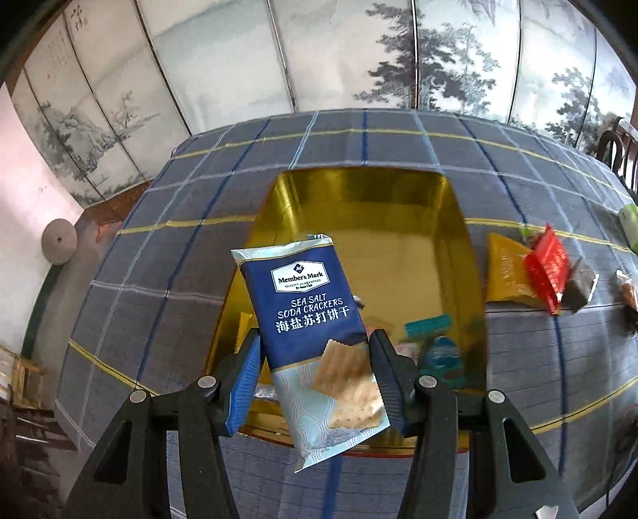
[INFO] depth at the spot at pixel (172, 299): 23.5 centimetres.
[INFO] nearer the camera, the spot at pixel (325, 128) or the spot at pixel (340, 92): The spot at pixel (325, 128).
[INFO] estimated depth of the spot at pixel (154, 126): 84.1 centimetres.
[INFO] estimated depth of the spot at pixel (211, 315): 21.7 centimetres.
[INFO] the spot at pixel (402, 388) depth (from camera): 7.2 centimetres.
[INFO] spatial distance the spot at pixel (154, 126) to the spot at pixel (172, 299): 114.4 centimetres.
